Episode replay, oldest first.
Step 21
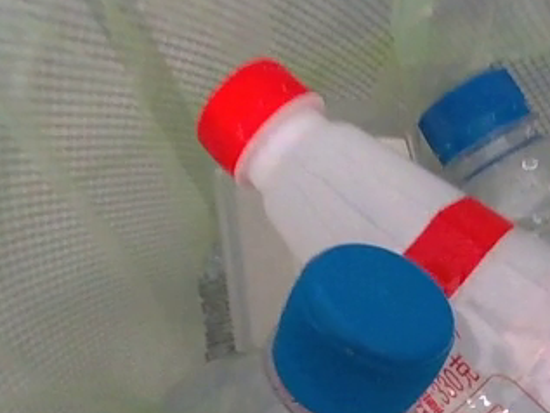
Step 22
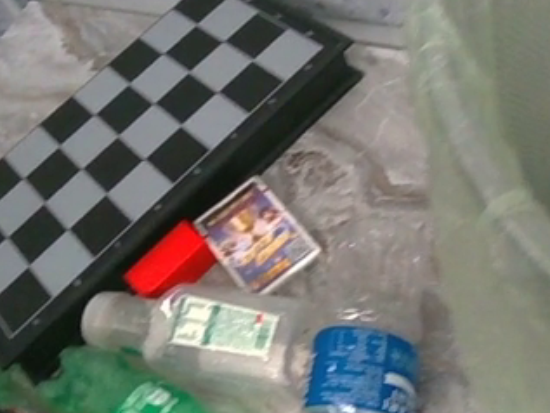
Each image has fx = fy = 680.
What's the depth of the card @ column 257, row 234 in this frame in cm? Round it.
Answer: about 49 centimeters
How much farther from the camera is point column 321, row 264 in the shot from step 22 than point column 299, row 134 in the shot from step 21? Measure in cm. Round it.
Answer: 34 centimeters
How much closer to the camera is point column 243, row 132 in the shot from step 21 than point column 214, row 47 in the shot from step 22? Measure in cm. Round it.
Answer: 43 centimeters
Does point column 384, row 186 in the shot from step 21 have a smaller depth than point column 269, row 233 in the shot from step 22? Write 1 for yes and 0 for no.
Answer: 1
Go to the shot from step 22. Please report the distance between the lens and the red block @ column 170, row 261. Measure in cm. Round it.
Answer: about 49 centimeters
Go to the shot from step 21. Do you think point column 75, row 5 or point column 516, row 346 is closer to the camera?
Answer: point column 516, row 346
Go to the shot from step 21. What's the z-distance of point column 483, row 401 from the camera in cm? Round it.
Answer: about 13 centimeters
